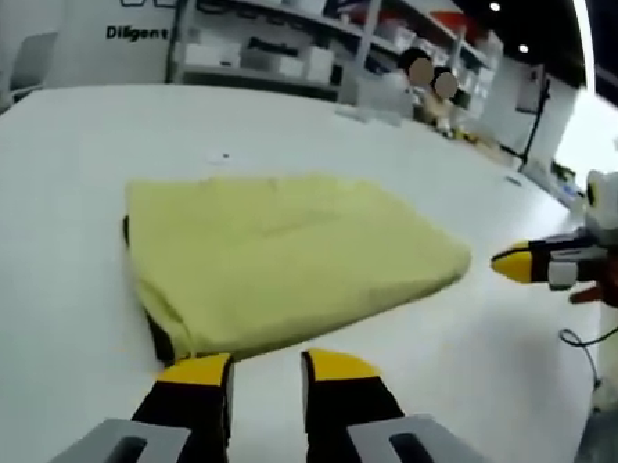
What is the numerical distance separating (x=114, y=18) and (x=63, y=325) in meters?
2.55

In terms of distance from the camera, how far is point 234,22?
2053 mm

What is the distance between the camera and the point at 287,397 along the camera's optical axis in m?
0.16

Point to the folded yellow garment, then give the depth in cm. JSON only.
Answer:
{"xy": [284, 258], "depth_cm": 24.9}

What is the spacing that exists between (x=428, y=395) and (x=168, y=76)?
8.739 ft

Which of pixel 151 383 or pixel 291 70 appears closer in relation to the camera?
pixel 151 383

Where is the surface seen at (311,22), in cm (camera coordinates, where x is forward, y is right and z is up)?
(204.3, 7.6, 175.2)

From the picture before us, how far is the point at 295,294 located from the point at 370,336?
0.224 feet

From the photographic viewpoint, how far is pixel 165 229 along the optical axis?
23.0 cm

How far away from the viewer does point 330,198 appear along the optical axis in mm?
369

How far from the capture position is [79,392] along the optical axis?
0.11 metres

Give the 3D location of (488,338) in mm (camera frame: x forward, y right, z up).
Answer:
(243, 184, -108)

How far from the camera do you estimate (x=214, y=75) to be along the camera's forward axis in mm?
2147

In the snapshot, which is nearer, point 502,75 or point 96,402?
point 96,402

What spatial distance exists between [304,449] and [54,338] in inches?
6.56

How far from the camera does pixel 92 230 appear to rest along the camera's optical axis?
0.21 meters

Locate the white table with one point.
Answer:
[0, 273]

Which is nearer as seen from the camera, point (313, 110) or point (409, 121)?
point (313, 110)

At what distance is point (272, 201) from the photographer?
1.057ft
